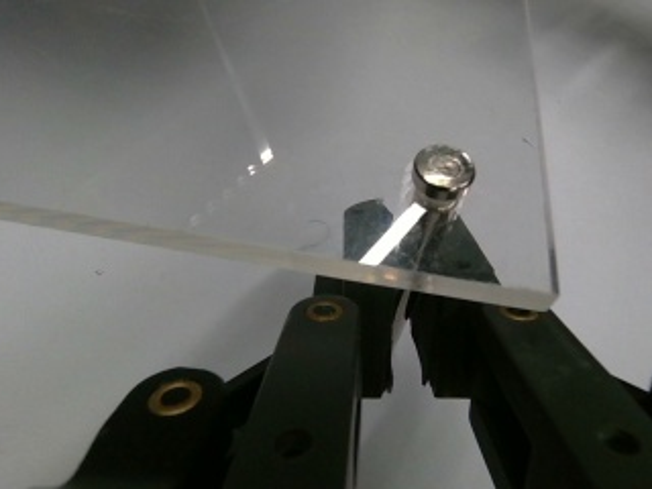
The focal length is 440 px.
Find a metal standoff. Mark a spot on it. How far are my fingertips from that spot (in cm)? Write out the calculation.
Where the fingertips would meet: at (406, 252), depth: about 11.2 cm
Metal standoff: at (443, 168), depth: about 8.7 cm
Ahead = object depth - fingertip depth = 8.7 - 11.2 = -2.5 cm
Right of the fingertips: about 0.5 cm
Down from the fingertips: about -1.7 cm
Total distance = sqrt(ahead^2 + right^2 + down^2) = sqrt((-2.5)^2 + 0.5^2 + (-1.7)^2) = 3.1 cm
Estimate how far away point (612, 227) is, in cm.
17.2
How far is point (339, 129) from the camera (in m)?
0.157
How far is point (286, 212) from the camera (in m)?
0.129
